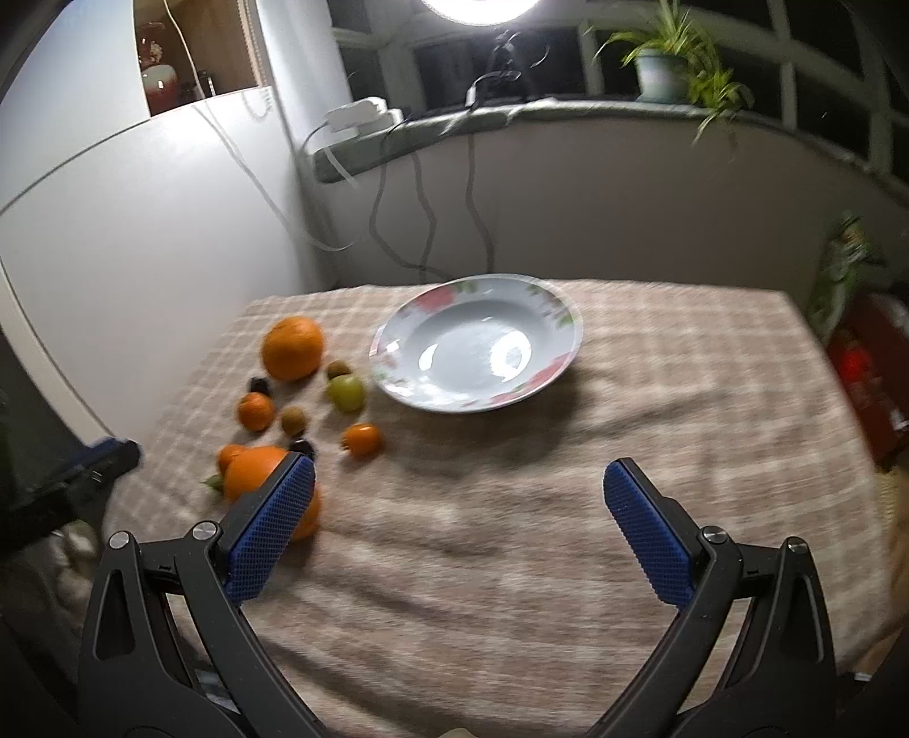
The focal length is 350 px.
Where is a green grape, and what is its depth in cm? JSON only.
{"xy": [345, 390], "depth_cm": 28.6}
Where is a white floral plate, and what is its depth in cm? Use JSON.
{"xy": [475, 344], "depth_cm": 32.2}
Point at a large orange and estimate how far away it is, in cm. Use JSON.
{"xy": [295, 342], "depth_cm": 32.2}
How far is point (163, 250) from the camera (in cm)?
37.4
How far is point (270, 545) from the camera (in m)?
0.07
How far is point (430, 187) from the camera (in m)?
0.60
